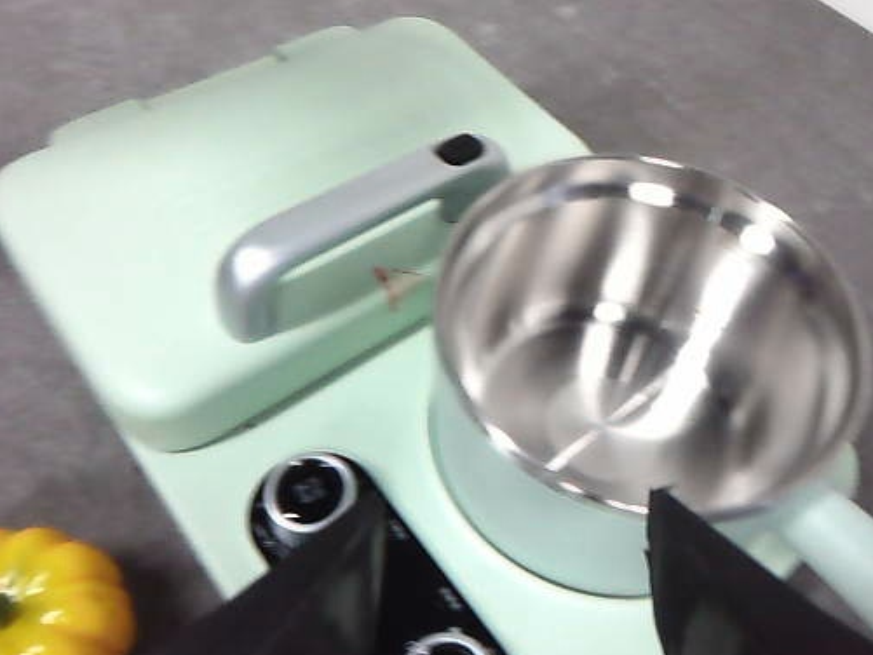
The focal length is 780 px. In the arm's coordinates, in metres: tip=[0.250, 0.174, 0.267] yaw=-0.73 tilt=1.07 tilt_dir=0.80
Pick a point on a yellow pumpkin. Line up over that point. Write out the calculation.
Yellow pumpkin: at (37, 610)
Spot straight below the gripper: below the image
Offset right in the image ~ -0.158 m
Offset up in the image ~ 0.049 m
Image right, in the arm's axes = (cos(yaw), sin(yaw)) = (cos(-0.73), sin(-0.73)) = (0.745, -0.667)
Image up, in the arm's axes = (-sin(yaw), cos(yaw)) = (0.667, 0.745)
Move = offset right * image right + offset up * image up = -0.158 * (0.745, -0.667) + 0.049 * (0.667, 0.745) = (-0.085, 0.142) m
New position = tip + move = (0.250, 0.174) + (-0.085, 0.142) = (0.165, 0.316) m
Length of the move = sqrt((-0.085)**2 + 0.142**2) = 0.165 m
Lined up to begin with (within 0.02 m)? 0.165 >= 0.02, so no
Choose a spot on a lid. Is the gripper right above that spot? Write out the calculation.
Lid: at (119, 220)
Spot straight below the gripper: below the image
Offset right in the image ~ -0.164 m
Offset up in the image ~ 0.202 m
Image right, in the arm's axes = (cos(yaw), sin(yaw)) = (cos(-0.73), sin(-0.73)) = (0.745, -0.667)
Image up, in the arm's axes = (-sin(yaw), cos(yaw)) = (0.667, 0.745)
Move = offset right * image right + offset up * image up = -0.164 * (0.745, -0.667) + 0.202 * (0.667, 0.745) = (0.013, 0.260) m
New position = tip + move = (0.250, 0.174) + (0.013, 0.260) = (0.263, 0.434) m
Length of the move = sqrt(0.013**2 + 0.260**2) = 0.260 m
Lined up (within 0.02 m)? 0.260 >= 0.02, so no
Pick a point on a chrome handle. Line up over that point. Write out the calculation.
Chrome handle: at (452, 171)
Spot straight below the gripper: below the image
Offset right in the image ~ -0.020 m
Offset up in the image ~ 0.209 m
Image right, in the arm's axes = (cos(yaw), sin(yaw)) = (cos(-0.73), sin(-0.73)) = (0.745, -0.667)
Image up, in the arm's axes = (-sin(yaw), cos(yaw)) = (0.667, 0.745)
Move = offset right * image right + offset up * image up = -0.020 * (0.745, -0.667) + 0.209 * (0.667, 0.745) = (0.125, 0.169) m
New position = tip + move = (0.250, 0.174) + (0.125, 0.169) = (0.375, 0.343) m
Length of the move = sqrt(0.125**2 + 0.169**2) = 0.210 m
Lined up to begin with (within 0.02 m)? 0.210 >= 0.02, so no
